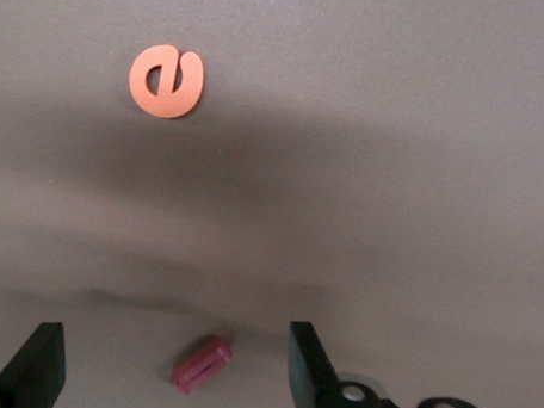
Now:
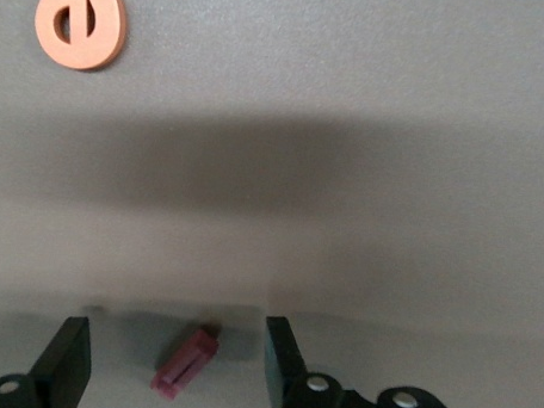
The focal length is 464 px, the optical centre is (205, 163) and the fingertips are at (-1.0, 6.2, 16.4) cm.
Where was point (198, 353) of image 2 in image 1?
[216, 359]
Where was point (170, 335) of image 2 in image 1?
[189, 340]
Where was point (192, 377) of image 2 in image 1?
[209, 376]
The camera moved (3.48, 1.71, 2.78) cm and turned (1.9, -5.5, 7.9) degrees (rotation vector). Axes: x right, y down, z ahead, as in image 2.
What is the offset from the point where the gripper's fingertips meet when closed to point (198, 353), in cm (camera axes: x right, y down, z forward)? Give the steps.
Match in image 1: (216, 359)
Lens distortion: small
Corrected for the turn = (216, 359) rotated by (-1.9, 5.5, -7.9) degrees = (290, 373)
Parallax in x = 290 - 198 = 92 px
Pixels from centre = 290 - 205 = 85 px
Depth = (focal length * move right - pixels from centre * move ahead) / parallax = (464 * 3.48 - 85 * 2.78) / 92 = (1614.72 - 236.3) / 92 = 1378.42 / 92 = 15.0 cm
Right of the camera = (x - centre x) * depth / focal length = (198 - 205) * 15.0 / 464 = -0.2 cm
Down from the camera = (y - centre y) * depth / focal length = (353 - 163) * 15.0 / 464 = 6.1 cm
Offset = (right, down, depth) - fingertips = (-0.2, 6.1, 15.0) - (-1.0, 6.2, 16.4) = (0.8, -0.1, -1.4) cm
Between the fingers? yes
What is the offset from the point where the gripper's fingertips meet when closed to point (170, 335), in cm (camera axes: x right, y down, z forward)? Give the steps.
Match in image 1: (189, 340)
Lens distortion: small
Corrected for the turn = (189, 340) rotated by (-1.9, 5.5, -7.9) degrees = (260, 356)
Parallax in x = 260 - 170 = 90 px
Pixels from centre = 260 - 205 = 55 px
Depth = (focal length * move right - pixels from centre * move ahead) / parallax = (464 * 3.48 - 55 * 2.78) / 90 = (1614.72 - 152.9) / 90 = 1461.82 / 90 = 16.2 cm
Right of the camera = (x - centre x) * depth / focal length = (170 - 205) * 16.2 / 464 = -1.2 cm
Down from the camera = (y - centre y) * depth / focal length = (335 - 163) * 16.2 / 464 = 6.0 cm
Offset = (right, down, depth) - fingertips = (-1.2, 6.0, 16.2) - (-1.0, 6.2, 16.4) = (-0.2, -0.2, -0.2) cm
Between the fingers? yes
